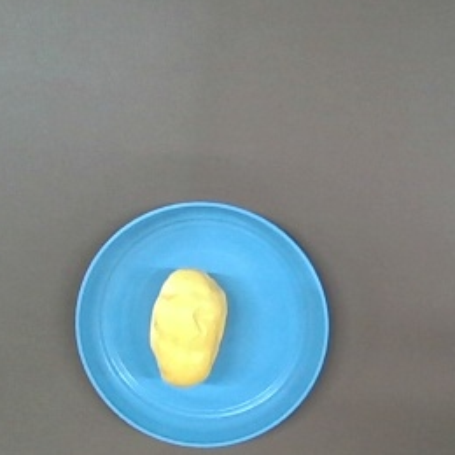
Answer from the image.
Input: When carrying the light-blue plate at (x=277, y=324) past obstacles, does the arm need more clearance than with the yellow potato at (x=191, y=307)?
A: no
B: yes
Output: B
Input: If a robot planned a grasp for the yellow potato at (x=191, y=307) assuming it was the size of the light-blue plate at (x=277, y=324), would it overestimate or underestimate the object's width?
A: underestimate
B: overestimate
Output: B
